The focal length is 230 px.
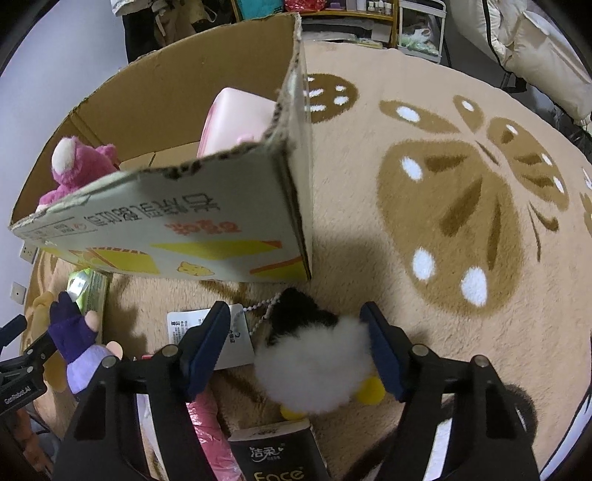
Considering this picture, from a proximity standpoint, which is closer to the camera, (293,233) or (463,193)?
(293,233)

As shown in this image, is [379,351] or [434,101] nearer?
[379,351]

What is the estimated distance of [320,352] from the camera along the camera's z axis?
0.089m

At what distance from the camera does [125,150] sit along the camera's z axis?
194 millimetres

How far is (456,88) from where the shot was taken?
0.218 meters

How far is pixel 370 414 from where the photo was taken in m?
0.100

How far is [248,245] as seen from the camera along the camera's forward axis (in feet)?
0.265

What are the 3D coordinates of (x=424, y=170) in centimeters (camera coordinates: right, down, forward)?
(10.5, -6.1, 15.7)

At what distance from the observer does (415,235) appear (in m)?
0.140

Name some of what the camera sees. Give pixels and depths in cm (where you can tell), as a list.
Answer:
- cardboard box (185, 222): 6.2 cm
- pink plush bear (74, 167)
- black-and-white fluffy plush (315, 370): 8.7 cm

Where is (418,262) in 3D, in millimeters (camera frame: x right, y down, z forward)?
(80, 11, 133)

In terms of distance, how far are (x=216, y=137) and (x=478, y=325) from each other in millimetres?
188

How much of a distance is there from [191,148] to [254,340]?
0.613ft

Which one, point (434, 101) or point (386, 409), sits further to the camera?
point (434, 101)

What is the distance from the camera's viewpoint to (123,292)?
0.494ft

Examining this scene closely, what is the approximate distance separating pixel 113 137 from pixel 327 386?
0.294 meters

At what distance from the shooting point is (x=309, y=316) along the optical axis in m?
0.102
